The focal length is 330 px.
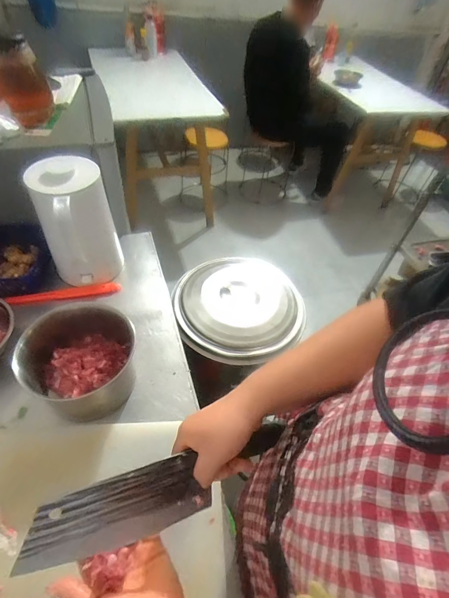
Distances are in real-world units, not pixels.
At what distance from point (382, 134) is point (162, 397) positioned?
2584 mm

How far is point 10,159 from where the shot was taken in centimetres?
68.6

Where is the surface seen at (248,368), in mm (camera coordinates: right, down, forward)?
(62, 178, 855)

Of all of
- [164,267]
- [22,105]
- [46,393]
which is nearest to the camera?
[46,393]

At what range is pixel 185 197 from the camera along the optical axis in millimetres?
2504

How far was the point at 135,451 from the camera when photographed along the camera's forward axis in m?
0.521

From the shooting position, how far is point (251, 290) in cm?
97.0

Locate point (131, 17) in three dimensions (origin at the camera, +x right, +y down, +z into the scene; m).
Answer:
(-0.553, -1.681, 1.993)

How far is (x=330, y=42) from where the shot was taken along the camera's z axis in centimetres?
222.9

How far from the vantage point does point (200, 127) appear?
2.080 m

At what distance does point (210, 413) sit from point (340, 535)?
0.202 m

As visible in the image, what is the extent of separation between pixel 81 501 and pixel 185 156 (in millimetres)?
2698

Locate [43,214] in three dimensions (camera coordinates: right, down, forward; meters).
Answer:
(-0.339, -0.159, 0.627)

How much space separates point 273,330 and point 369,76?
7.366 ft

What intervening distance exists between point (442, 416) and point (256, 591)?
33.0 centimetres

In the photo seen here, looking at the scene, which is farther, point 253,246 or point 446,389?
point 253,246

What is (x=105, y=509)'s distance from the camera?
319mm

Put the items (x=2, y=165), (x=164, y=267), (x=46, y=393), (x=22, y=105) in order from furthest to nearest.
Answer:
(x=164, y=267), (x=22, y=105), (x=2, y=165), (x=46, y=393)

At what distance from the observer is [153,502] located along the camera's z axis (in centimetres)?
34.3

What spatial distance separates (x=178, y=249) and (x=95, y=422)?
1.633m

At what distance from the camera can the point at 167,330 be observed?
70.1 cm

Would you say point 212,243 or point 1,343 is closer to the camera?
point 1,343

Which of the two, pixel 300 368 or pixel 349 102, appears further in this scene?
pixel 349 102
